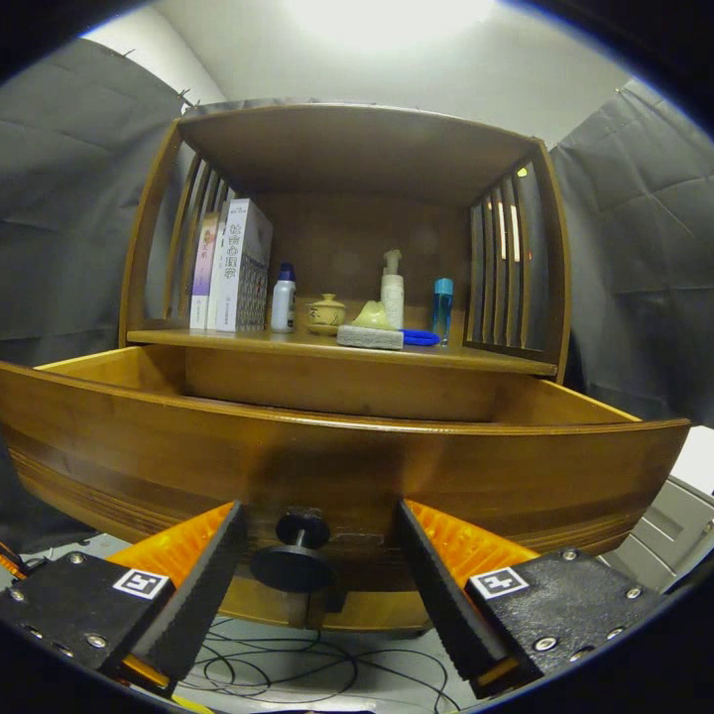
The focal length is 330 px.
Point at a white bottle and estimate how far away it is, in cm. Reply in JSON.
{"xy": [284, 289], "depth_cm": 53.8}
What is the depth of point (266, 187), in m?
0.596
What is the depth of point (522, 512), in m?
0.134
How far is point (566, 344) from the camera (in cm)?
29.9
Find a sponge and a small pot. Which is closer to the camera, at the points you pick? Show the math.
Sponge: at (372, 338), depth: about 33.5 cm
Small pot: at (327, 310), depth: about 54.9 cm
Depths: 33.5 < 54.9
Closer to the camera: sponge
